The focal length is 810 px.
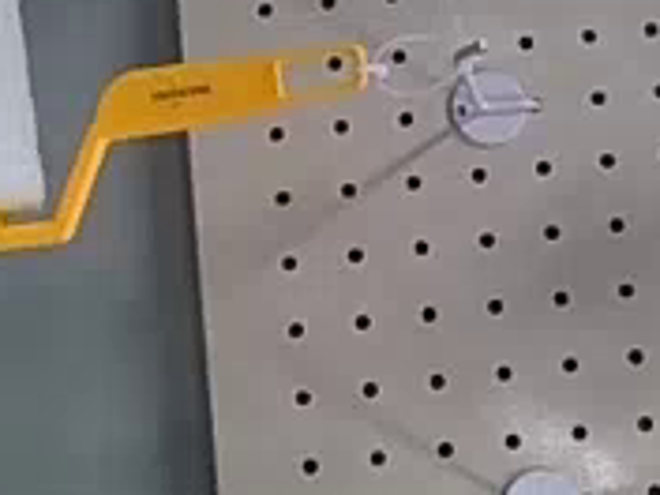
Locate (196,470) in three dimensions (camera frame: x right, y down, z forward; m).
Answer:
(-0.061, 0.104, 0.389)

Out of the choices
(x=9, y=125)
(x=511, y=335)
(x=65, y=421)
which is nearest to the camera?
(x=9, y=125)

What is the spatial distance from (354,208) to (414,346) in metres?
0.066

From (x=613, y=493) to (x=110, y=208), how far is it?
0.871 ft

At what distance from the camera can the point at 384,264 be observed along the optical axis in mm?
357

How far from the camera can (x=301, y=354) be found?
14.05 inches

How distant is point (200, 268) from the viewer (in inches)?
14.39

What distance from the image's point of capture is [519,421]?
34.5 centimetres

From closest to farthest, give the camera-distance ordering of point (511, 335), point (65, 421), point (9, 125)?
point (9, 125)
point (511, 335)
point (65, 421)

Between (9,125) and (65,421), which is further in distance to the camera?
(65,421)

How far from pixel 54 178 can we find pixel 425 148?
0.183 metres

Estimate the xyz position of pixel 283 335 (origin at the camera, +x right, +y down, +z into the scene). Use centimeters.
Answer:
(-1.9, 3.8, 35.8)

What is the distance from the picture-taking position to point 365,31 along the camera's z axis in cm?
36.7

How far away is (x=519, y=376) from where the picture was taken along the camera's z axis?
1.136ft

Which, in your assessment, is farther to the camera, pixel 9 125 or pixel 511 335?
pixel 511 335

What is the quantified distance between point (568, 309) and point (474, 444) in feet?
0.233

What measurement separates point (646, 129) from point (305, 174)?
0.154 m

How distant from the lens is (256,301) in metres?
0.361

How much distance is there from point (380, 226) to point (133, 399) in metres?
0.144

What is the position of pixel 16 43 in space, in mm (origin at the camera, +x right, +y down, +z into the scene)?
(-106, -70, 287)

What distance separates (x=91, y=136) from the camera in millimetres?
289

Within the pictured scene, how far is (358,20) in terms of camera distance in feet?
1.207
